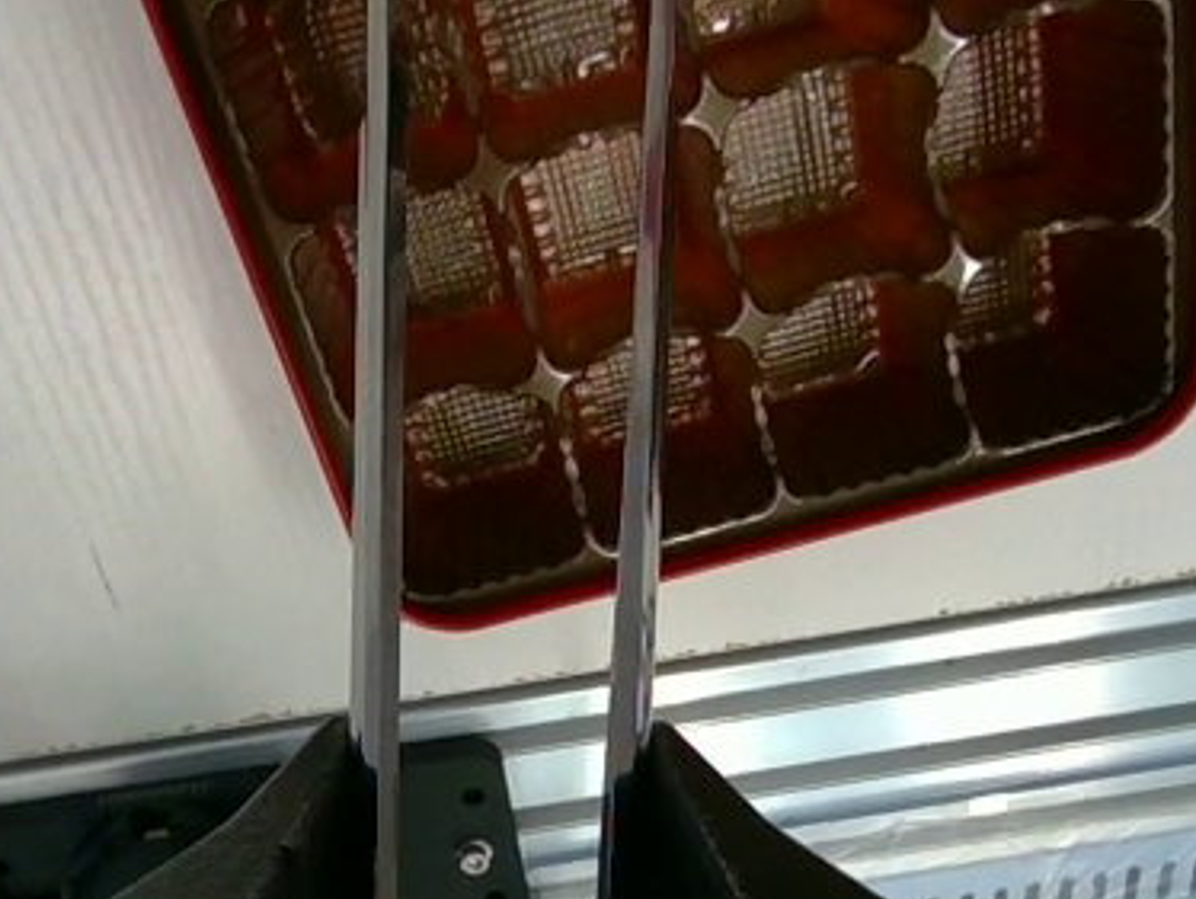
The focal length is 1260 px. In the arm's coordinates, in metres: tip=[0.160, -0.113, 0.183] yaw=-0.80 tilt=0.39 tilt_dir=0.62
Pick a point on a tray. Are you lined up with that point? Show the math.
Tray: pixel (778, 535)
Where the gripper would land: (463, 382)
Offset right in the image ≈ 0.068 m
Offset up in the image ≈ -0.029 m
Image right, in the arm's axes = (cos(yaw), sin(yaw)) = (cos(-0.80), sin(-0.80)) = (0.697, -0.717)
Image up, in the arm's axes = (-sin(yaw), cos(yaw)) = (0.717, 0.697)
Move = offset right × image right + offset up × image up = 0.068 × (0.697, -0.717) + (-0.029) × (0.717, 0.697) = (0.027, -0.069) m
Goal = tip + move = (0.160, -0.113) + (0.027, -0.069) = (0.187, -0.182) m
Length of the move = √(0.027² + (-0.069)²) = 0.074 m
Lined up (within 0.02 m)? 0.074 ≥ 0.02, so no
